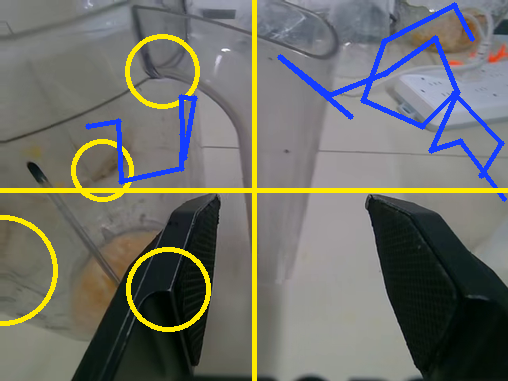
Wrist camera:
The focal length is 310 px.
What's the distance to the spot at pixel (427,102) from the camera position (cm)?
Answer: 33.5 cm
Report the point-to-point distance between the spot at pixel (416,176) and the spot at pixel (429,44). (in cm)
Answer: 28.7 cm
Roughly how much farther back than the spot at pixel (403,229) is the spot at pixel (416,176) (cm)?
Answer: 20.3 cm
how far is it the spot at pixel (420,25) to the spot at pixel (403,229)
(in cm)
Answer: 49.1 cm
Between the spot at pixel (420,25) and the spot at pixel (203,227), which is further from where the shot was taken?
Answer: the spot at pixel (420,25)
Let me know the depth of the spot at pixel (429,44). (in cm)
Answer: 45.4 cm
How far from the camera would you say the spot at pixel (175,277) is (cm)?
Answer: 6.1 cm
